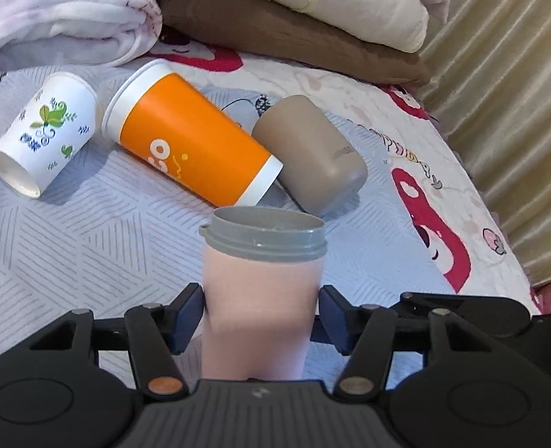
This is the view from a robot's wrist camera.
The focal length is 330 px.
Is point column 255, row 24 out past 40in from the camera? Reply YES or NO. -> NO.
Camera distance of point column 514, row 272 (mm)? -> Point column 514, row 272 sits about 551mm away.
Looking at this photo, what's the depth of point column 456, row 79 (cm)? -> 98.6cm or so.
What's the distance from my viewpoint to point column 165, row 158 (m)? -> Looks like 0.231m.
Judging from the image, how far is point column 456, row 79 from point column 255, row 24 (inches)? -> Around 35.9in.
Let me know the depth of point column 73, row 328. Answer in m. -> 0.082m from the camera.
